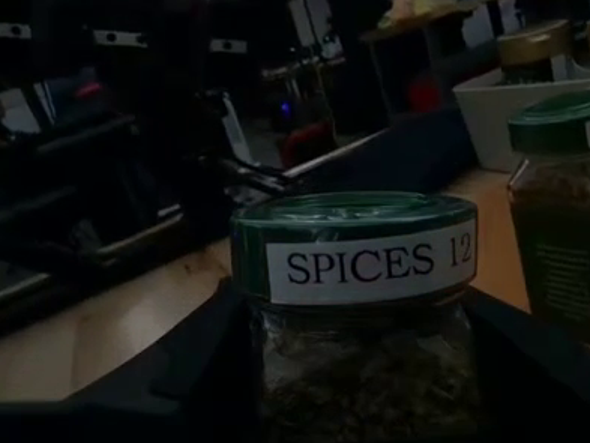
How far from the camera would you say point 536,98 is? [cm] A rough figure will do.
Approximately 36 cm.
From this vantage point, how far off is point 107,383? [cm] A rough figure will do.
Approximately 6 cm.
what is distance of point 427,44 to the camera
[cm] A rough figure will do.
Approximately 277 cm.
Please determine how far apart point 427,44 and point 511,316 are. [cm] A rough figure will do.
Approximately 297 cm.
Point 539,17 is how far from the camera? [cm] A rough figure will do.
Approximately 325 cm.
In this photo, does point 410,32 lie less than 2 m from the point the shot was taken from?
No.
